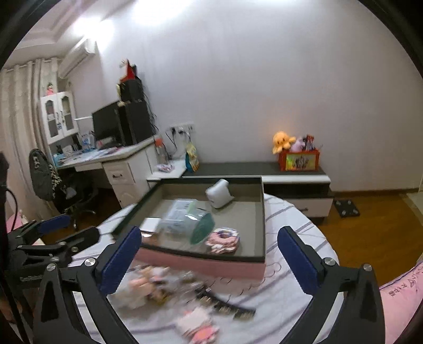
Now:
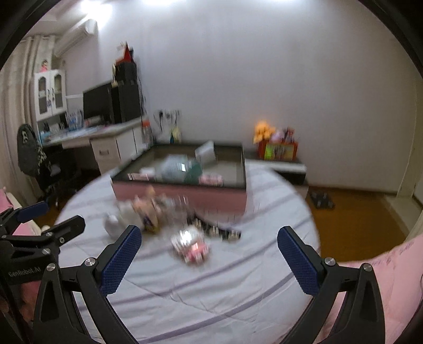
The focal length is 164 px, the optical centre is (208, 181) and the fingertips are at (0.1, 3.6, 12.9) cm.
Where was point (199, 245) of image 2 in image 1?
[205, 331]
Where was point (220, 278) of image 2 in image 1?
out of view
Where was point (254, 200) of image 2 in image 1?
[275, 261]
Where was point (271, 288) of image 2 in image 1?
out of view
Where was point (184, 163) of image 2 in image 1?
[193, 214]
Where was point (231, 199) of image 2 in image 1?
[247, 269]
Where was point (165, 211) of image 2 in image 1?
[169, 289]
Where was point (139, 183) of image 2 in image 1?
[142, 246]
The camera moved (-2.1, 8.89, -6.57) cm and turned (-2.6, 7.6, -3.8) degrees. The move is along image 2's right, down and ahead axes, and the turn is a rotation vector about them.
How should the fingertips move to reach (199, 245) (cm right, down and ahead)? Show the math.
Match in image 1: (205, 331)
Lens distortion: too large to triangulate
Depth by eye ≈ 20.5 cm
Right of the camera ≈ -1.1 cm
Down from the camera ≈ 8.5 cm
From the fingertips = (right, down, depth) − fingertips = (-1.1, 8.5, 20.5) − (0.1, 3.6, 12.9) = (-1.2, 4.9, 7.6) cm
Would the fingertips close on that exact spot? no
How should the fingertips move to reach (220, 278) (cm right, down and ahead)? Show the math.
Match in image 1: out of view, so can't triangulate
Depth by eye ≈ 17.8 cm
Right of the camera ≈ 1.5 cm
Down from the camera ≈ 12.1 cm
From the fingertips = (right, down, depth) − fingertips = (1.5, 12.1, 17.8) − (0.1, 3.6, 12.9) = (1.4, 8.5, 4.9) cm
Would the fingertips close on that exact spot? no
